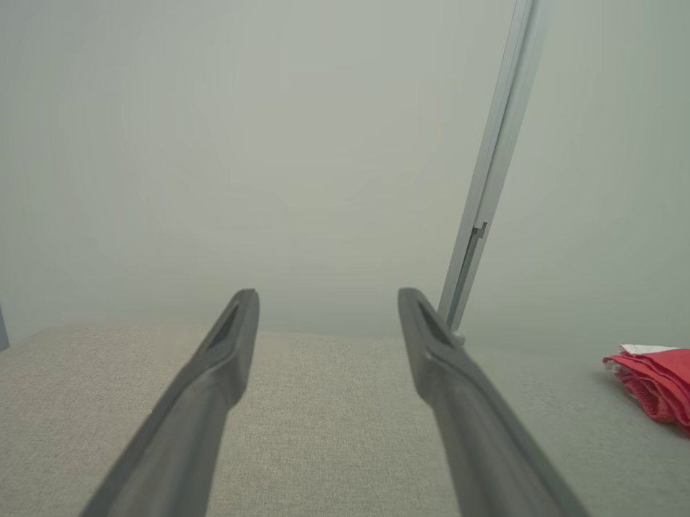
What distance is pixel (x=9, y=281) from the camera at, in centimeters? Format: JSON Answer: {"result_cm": 68.3}
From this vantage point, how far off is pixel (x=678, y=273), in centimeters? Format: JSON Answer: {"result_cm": 81.4}
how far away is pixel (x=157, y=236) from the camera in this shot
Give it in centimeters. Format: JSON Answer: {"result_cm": 68.4}
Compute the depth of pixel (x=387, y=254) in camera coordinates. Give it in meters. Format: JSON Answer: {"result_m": 0.741}
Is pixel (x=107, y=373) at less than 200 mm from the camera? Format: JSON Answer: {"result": false}
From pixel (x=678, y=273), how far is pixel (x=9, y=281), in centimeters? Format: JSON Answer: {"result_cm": 148.5}
